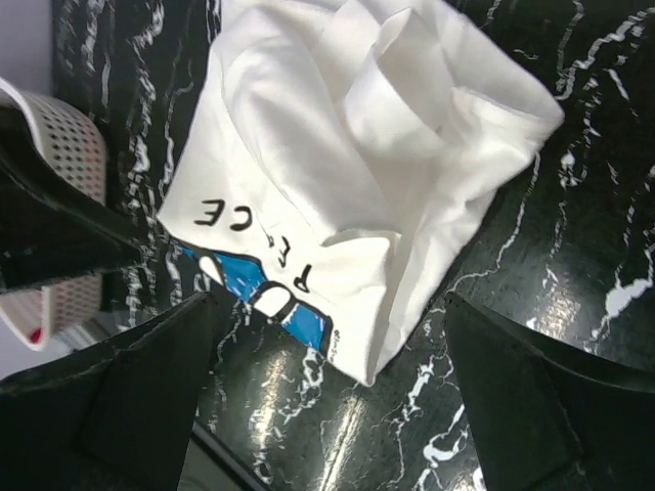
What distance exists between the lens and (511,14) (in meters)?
0.23

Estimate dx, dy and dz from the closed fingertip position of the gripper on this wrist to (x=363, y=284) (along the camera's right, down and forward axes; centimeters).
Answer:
(2.3, 0.4, 11.7)

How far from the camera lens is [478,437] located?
11.6 cm

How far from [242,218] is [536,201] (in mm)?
225

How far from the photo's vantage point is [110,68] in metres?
0.48

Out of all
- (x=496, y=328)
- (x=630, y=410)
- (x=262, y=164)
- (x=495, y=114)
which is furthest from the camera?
(x=262, y=164)

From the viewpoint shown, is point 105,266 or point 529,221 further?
point 105,266

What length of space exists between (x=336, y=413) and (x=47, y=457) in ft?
1.10

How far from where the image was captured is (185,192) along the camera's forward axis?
1.102 ft

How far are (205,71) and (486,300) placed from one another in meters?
0.33

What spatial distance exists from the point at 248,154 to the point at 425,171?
14.2 cm

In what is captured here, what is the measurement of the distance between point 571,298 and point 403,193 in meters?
0.12

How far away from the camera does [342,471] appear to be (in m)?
0.38

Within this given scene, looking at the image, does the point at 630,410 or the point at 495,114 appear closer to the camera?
the point at 630,410

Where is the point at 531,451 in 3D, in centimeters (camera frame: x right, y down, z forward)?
(4.2, 4.3, 8.4)

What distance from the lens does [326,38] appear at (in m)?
0.27

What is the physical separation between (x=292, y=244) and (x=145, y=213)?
0.915 ft

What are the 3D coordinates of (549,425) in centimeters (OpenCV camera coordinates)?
(4.2, 3.4, 7.7)

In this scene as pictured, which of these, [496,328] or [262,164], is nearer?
[496,328]

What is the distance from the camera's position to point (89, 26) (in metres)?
0.49

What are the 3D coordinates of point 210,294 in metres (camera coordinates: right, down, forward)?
(-0.135, 0.049, 0.448)

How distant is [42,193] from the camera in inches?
10.39

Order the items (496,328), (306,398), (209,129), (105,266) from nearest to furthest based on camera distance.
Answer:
(496,328) → (105,266) → (209,129) → (306,398)

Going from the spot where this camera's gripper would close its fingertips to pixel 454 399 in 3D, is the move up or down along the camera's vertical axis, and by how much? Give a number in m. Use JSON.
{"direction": "down", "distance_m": 0.094}

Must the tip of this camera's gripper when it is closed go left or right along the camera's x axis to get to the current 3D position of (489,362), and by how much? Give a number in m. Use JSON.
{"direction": "right", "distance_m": 0.044}

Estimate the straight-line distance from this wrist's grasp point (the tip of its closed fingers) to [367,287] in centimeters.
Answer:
12.1

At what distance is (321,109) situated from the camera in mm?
253
